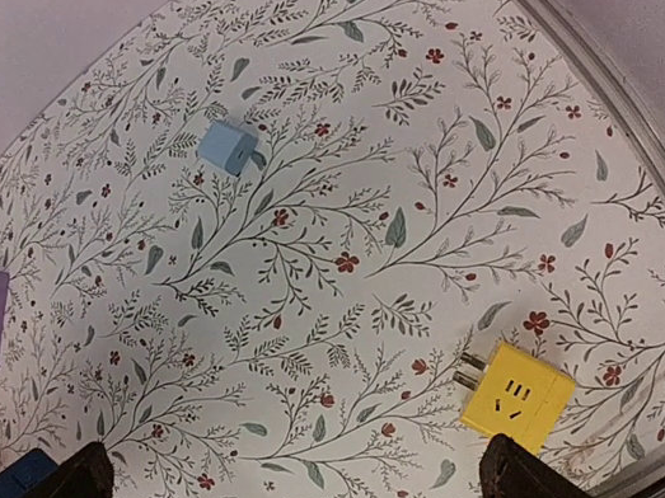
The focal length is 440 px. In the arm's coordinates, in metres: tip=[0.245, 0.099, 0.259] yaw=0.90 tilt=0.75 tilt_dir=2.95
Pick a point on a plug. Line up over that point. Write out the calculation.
Plug: pixel (520, 398)
Spot straight below the gripper: (423, 376)
Error right in the image ≈ 0.070 m
Error up in the image ≈ -0.014 m
Image right, in the arm's axes = (cos(yaw), sin(yaw)) = (cos(0.90), sin(0.90)) = (0.622, 0.783)
Image up, in the arm's axes = (-sin(yaw), cos(yaw)) = (-0.783, 0.622)
Move = error right × image right + error up × image up = 0.070 × (0.622, 0.783) + (-0.014) × (-0.783, 0.622) = (0.055, 0.046) m
Goal = tip + move = (0.245, 0.099) + (0.055, 0.046) = (0.300, 0.145) m
Distance to move = √(0.055² + 0.046²) = 0.072 m
Already lined up (within 0.02 m)? 0.072 ≥ 0.02, so no
